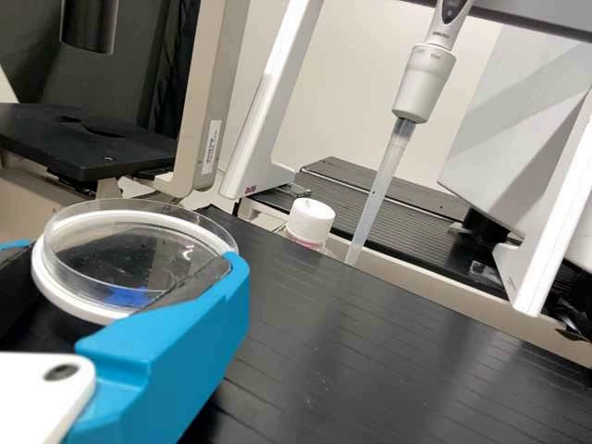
> Give me the range from the camera to the pipette seen at x=425, y=83.
341 millimetres
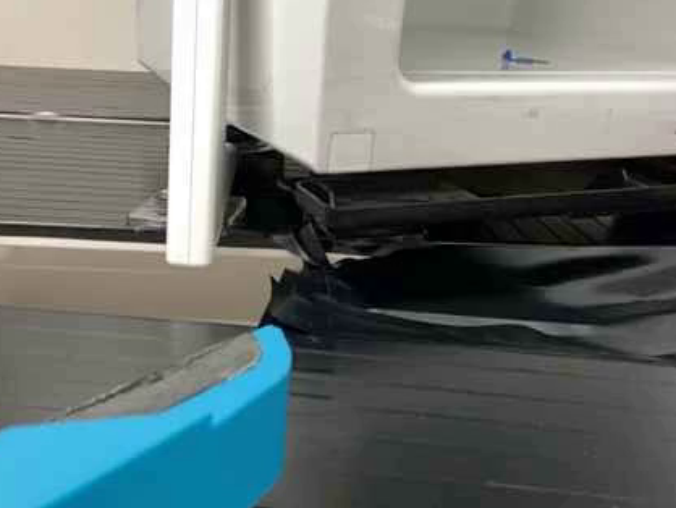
> Give me the range from the camera to point x=256, y=240.
343 millimetres
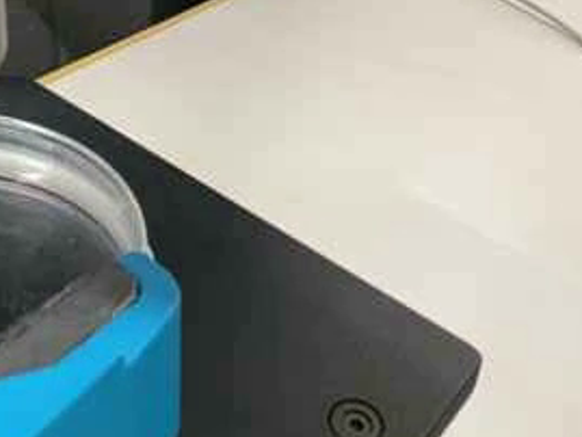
> Give me the range from the camera to point x=258, y=7.
760 millimetres
